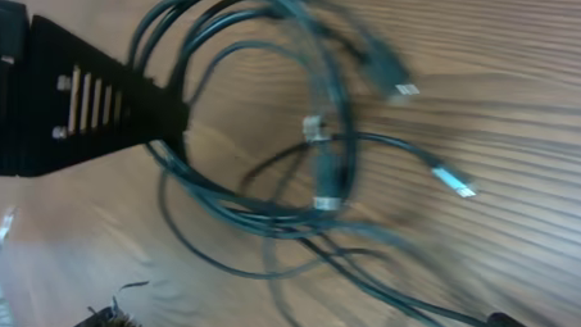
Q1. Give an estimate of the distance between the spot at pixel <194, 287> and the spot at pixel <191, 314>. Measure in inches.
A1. Roughly 1.0 inches

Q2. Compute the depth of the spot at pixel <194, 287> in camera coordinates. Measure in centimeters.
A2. Roughly 41.0 centimeters

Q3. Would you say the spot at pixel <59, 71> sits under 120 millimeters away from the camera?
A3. No

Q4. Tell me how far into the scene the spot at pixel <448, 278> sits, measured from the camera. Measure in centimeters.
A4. Roughly 25.5 centimeters

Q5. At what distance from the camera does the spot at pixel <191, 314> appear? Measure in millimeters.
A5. Roughly 402 millimeters

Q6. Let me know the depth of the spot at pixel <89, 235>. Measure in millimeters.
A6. Roughly 578 millimeters

